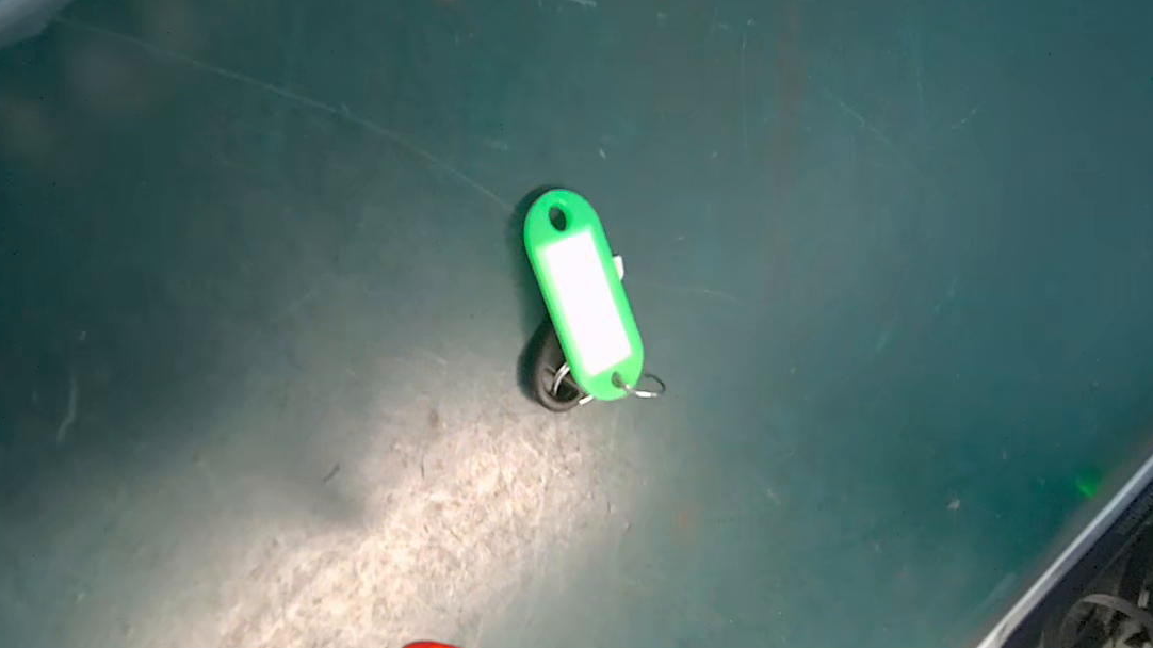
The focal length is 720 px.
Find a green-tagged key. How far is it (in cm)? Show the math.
Location: (563, 229)
Opposite edges: (547, 192), (621, 398)
Size in the image = sqrt((621 - 547)^2 + (398 - 192)^2) = 219 px
Physical size: about 5.1 cm
Distance = focal length * physical size / size in the image = 720 * 5.1 / 219 = 16.8 cm
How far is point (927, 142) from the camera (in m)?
0.225
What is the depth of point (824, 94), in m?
0.203
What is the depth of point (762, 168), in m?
0.199
